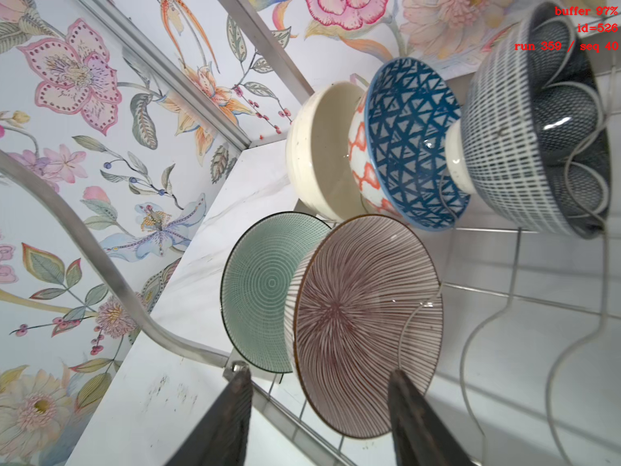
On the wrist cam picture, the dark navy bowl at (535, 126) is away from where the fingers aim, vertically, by 73 millimetres up.
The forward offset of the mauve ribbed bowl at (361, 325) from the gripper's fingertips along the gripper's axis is 81 millimetres.
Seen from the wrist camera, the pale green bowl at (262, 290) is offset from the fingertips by 39 millimetres left.
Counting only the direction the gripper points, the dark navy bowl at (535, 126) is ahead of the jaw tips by 55 millimetres.
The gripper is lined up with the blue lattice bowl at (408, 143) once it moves 86 millimetres right and 43 millimetres up.
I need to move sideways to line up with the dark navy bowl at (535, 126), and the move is 92 millimetres right.
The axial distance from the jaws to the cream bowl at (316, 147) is 148 millimetres.
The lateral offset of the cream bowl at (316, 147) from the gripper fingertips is 3 millimetres right.
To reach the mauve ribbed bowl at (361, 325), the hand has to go right.
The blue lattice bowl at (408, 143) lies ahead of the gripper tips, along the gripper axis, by 189 millimetres.
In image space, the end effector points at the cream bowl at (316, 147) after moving up.
